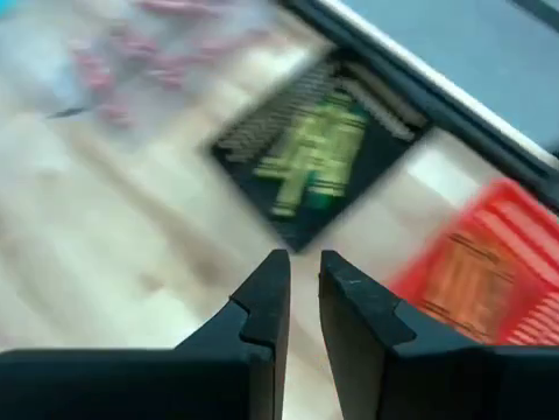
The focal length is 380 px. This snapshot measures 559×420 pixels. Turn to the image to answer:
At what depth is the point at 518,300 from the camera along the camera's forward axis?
30.0 centimetres

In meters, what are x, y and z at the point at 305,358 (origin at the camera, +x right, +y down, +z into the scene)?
(0.021, 0.119, 0.304)

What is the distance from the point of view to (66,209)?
339mm

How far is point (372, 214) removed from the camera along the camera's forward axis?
328 mm

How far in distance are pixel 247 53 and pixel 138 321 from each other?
267 millimetres

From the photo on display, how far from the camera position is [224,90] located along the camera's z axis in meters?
0.362

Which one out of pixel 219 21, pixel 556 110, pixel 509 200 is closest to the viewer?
pixel 509 200

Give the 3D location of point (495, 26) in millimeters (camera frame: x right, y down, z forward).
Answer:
(734, -623, 1285)

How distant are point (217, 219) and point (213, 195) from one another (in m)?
0.023

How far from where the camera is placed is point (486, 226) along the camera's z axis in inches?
11.53

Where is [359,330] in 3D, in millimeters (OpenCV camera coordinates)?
(15, 23, 73)

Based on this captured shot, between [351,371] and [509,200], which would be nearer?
[351,371]

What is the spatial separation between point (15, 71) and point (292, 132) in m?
0.290

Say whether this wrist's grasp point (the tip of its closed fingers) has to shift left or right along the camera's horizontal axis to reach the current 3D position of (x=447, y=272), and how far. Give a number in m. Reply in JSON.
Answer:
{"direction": "right", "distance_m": 0.117}

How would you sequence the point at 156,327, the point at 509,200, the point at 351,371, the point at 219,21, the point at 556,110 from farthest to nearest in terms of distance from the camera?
the point at 556,110 → the point at 219,21 → the point at 156,327 → the point at 509,200 → the point at 351,371

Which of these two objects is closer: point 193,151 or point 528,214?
point 528,214

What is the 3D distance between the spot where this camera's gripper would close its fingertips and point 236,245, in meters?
0.222

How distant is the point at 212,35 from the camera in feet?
1.220

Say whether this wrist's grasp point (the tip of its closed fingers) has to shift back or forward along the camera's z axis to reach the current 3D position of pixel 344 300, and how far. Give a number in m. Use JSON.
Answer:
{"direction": "back", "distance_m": 0.029}

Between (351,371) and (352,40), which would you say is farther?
(352,40)

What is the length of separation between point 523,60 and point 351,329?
1507 millimetres

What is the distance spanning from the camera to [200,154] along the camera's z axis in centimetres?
34.7

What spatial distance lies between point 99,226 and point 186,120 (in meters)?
0.125

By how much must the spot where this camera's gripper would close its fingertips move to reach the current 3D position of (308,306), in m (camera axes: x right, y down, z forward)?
(0.015, 0.061, 0.204)

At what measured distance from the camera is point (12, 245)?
0.332 metres

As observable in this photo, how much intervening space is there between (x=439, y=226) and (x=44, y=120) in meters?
0.379

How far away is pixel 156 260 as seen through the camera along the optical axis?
1.068ft
